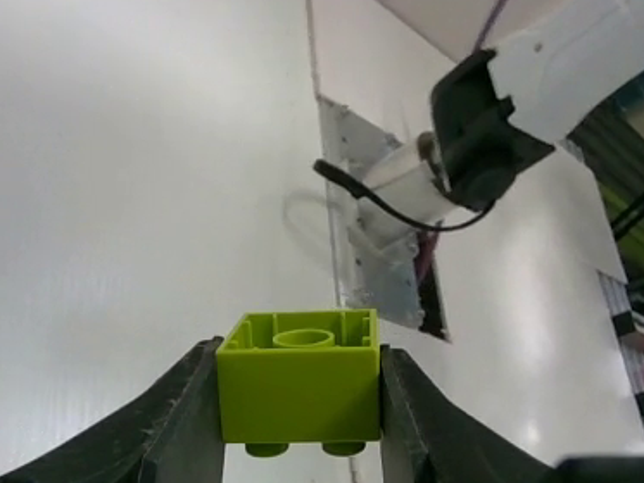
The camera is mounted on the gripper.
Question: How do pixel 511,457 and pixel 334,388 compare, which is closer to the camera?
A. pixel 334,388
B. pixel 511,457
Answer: B

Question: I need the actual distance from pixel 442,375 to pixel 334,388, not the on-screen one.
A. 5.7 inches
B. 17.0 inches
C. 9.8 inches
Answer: B

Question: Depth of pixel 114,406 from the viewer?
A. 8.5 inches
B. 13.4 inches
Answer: B

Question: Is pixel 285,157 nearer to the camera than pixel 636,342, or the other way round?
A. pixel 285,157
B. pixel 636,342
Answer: A

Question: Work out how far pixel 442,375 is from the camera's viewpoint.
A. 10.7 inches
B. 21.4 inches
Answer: B

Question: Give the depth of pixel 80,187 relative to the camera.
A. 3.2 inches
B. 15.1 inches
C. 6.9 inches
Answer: B

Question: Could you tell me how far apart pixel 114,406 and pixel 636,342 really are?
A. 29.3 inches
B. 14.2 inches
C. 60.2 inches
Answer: A

